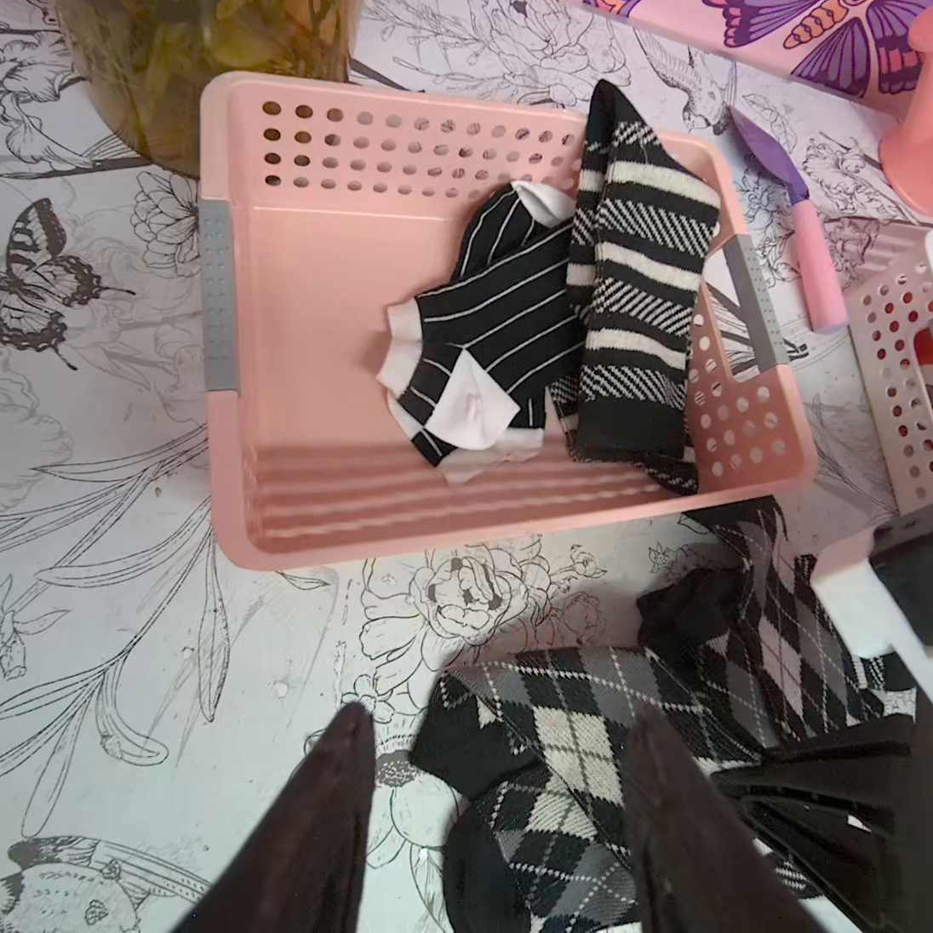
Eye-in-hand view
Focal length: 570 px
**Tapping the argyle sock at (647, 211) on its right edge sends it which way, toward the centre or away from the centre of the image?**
Toward the centre

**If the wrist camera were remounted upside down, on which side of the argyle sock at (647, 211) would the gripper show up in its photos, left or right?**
Right

